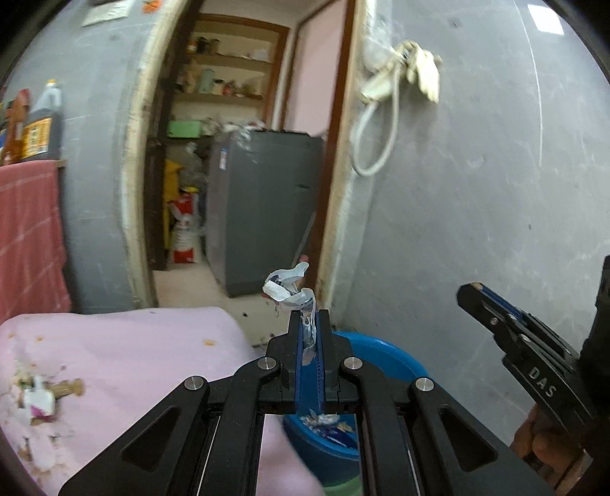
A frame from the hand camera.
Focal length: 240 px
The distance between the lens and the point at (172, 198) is 1.3 metres.
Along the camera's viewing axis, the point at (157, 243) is 1.3 metres out.
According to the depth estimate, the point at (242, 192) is 1.0 metres from the camera.
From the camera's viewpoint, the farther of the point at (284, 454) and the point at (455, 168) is the point at (455, 168).
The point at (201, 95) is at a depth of 1.4 metres.
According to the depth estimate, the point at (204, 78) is 1.3 metres from the camera.
